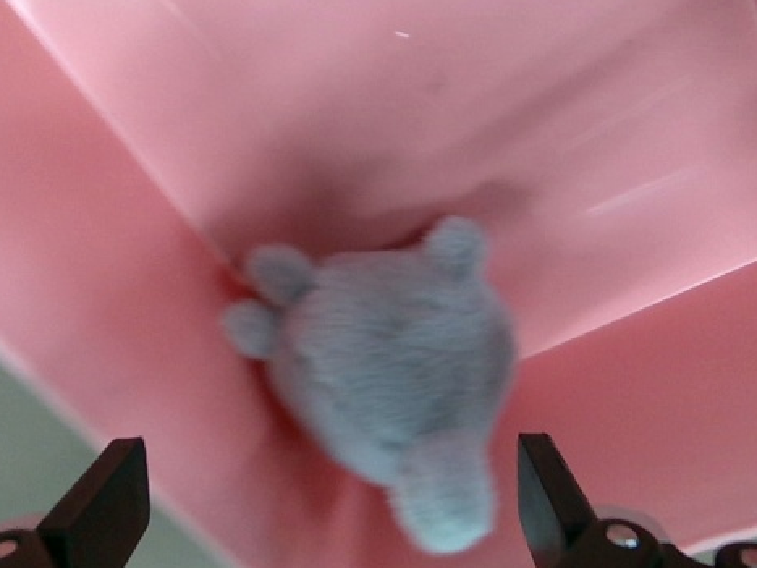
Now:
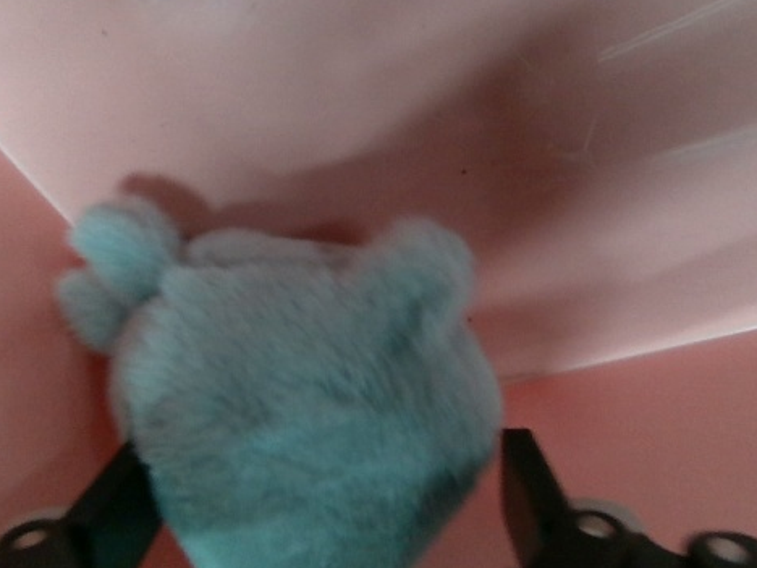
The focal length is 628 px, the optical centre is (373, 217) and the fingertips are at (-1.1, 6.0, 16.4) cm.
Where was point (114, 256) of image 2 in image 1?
[278, 268]
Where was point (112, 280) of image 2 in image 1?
[274, 289]
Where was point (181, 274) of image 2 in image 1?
[325, 270]
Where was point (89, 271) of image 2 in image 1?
[251, 293]
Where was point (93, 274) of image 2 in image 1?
[257, 292]
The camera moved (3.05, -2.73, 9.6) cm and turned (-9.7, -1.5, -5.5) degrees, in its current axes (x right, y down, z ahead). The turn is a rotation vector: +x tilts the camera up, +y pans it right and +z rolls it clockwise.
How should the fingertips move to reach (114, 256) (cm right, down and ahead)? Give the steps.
Match in image 1: (278, 268)
Lens distortion: small
Corrected for the turn = (278, 268) rotated by (9.7, 1.5, 5.5) degrees = (295, 153)
Shift in x = 295 - 114 = 181 px
Pixels from centre = 295 - 373 = -78 px
Depth = (focal length * move right - pixels from centre * move ahead) / shift = (628 * 3.05 - (-78) * 9.6) / 181 = (1915.4 - (-748.8)) / 181 = 2664.2 / 181 = 14.7 cm
Right of the camera = (x - centre x) * depth / focal length = (114 - 373) * 14.7 / 628 = -6.1 cm
Down from the camera = (y - centre y) * depth / focal length = (256 - 217) * 14.7 / 628 = 0.9 cm
Offset = (right, down, depth) - fingertips = (-6.1, 0.9, 14.7) - (-1.1, 6.0, 16.4) = (-5.0, -5.1, -1.7) cm
Between the fingers? no
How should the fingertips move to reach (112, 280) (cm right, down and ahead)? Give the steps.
Match in image 1: (274, 289)
Lens distortion: small
Corrected for the turn = (274, 289) rotated by (9.7, 1.5, 5.5) degrees = (290, 173)
Shift in x = 290 - 112 = 178 px
Pixels from centre = 290 - 373 = -83 px
Depth = (focal length * move right - pixels from centre * move ahead) / shift = (628 * 3.05 - (-83) * 9.6) / 178 = (1915.4 - (-796.8)) / 178 = 2712.2 / 178 = 15.2 cm
Right of the camera = (x - centre x) * depth / focal length = (112 - 373) * 15.2 / 628 = -6.3 cm
Down from the camera = (y - centre y) * depth / focal length = (280 - 217) * 15.2 / 628 = 1.5 cm
Offset = (right, down, depth) - fingertips = (-6.3, 1.5, 15.2) - (-1.1, 6.0, 16.4) = (-5.2, -4.5, -1.2) cm
Between the fingers? no
